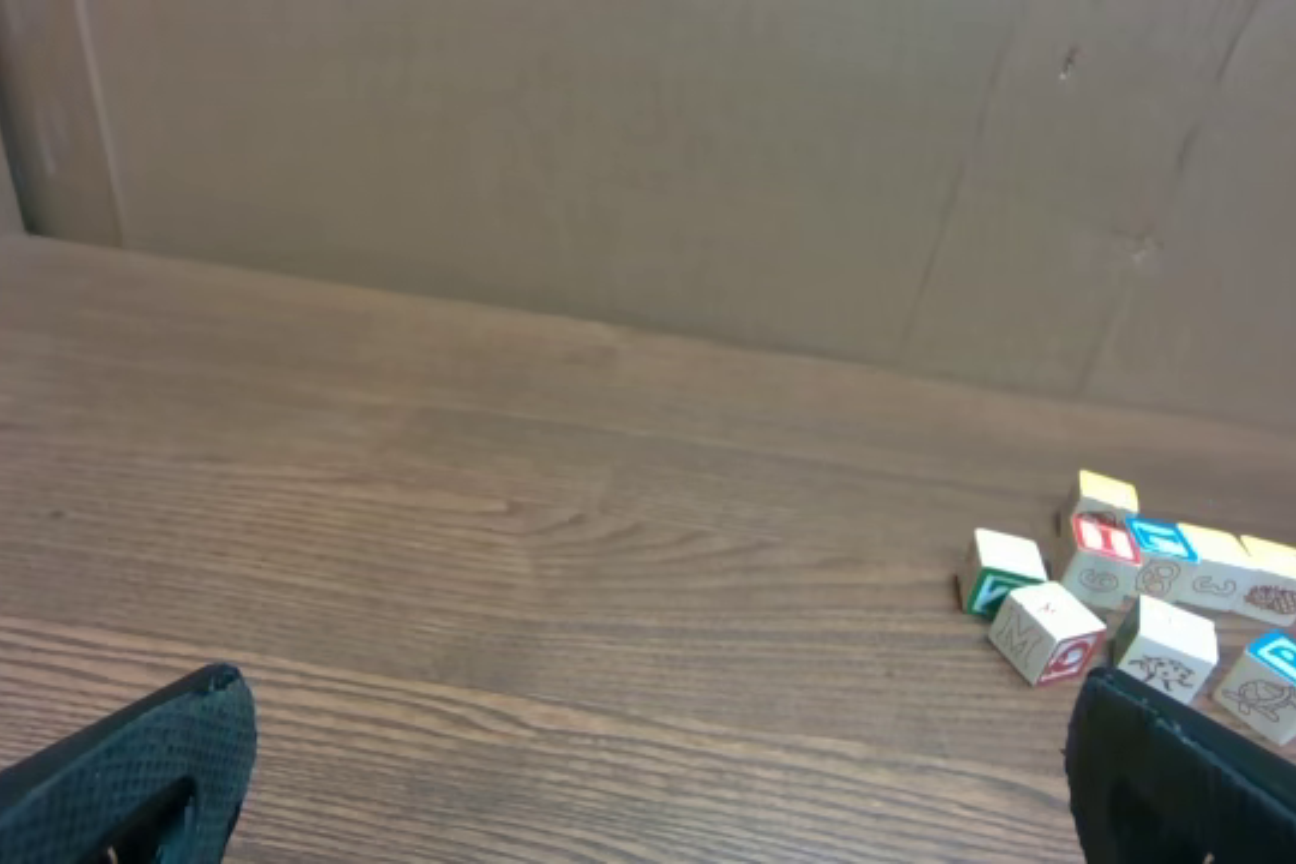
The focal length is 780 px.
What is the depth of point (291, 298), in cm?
58.6
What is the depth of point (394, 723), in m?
0.282
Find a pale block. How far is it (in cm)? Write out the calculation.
Pixel: (1287, 584)
Edges: (1267, 619), (1285, 544)
Size in pixels = √((1285 - 1267)² + (619 - 544)²) = 77 px
True size ≈ 4.0 cm
Distance from the camera = focal length · true size / size in pixels = 780 · 4.0 / 77 = 40.5 cm
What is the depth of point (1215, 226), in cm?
54.6
